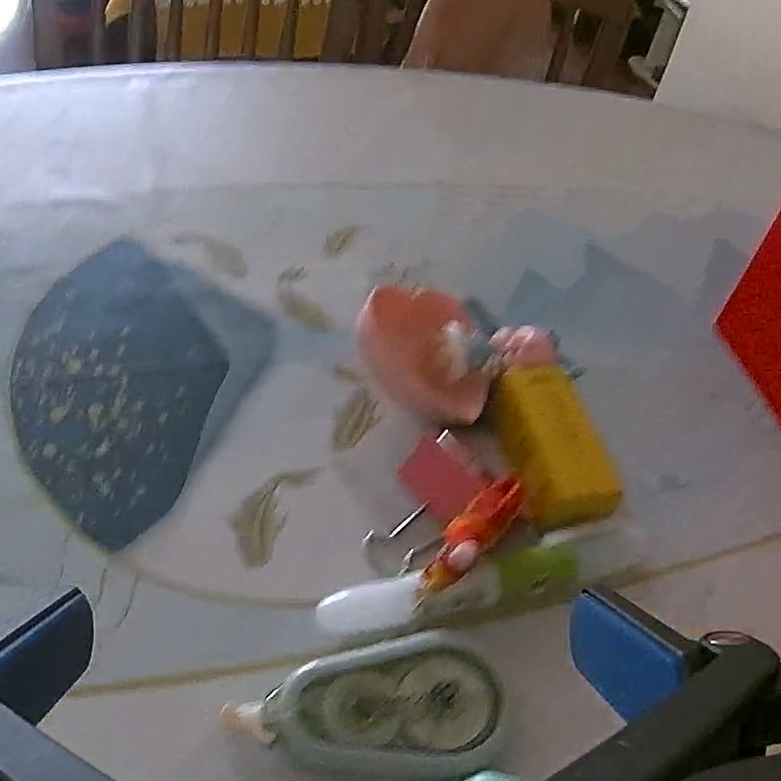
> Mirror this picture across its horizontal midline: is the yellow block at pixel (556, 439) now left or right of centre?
Right.
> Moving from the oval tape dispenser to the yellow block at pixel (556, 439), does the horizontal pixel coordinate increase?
Yes.
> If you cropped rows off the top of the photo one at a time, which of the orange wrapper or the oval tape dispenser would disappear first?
The orange wrapper.
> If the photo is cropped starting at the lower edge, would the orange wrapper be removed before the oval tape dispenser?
No.
